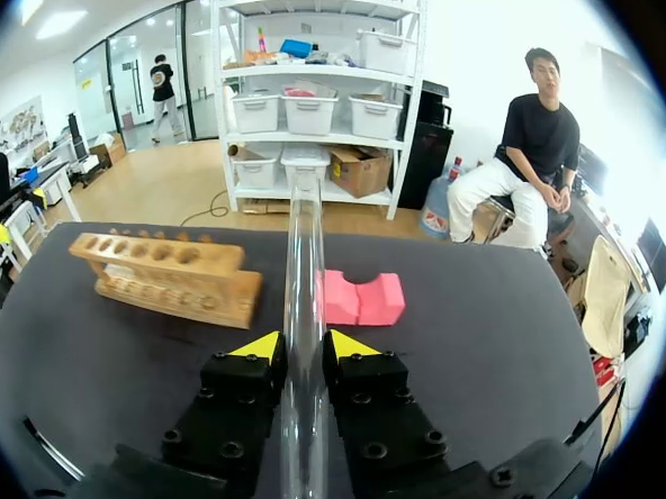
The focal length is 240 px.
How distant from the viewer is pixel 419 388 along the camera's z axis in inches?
7.66

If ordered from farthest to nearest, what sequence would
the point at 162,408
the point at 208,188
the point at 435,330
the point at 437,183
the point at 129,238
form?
the point at 208,188 → the point at 437,183 → the point at 435,330 → the point at 129,238 → the point at 162,408

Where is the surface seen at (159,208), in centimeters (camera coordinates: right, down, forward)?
(-145.9, -35.0, 160.1)

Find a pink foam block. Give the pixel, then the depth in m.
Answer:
[362,297], 0.245 m

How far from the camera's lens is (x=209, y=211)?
1603 millimetres

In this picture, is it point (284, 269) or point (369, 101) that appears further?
point (369, 101)

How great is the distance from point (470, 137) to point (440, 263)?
1.926m

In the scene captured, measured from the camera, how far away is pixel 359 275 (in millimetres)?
295

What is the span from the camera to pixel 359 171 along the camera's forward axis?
4.613 ft

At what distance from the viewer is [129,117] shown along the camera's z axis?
8.630 ft

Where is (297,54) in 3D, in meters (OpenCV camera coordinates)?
(-0.182, -1.178, 1.065)

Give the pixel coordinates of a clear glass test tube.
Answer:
(302, 324)

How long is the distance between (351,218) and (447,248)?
1324 mm

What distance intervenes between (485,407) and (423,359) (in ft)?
0.328

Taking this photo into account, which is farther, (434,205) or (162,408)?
(434,205)

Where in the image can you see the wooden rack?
(170, 275)

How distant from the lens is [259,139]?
125.3 centimetres

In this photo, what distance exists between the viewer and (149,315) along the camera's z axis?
0.687ft

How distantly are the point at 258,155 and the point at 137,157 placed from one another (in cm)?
263.0

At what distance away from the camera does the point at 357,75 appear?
1024 millimetres
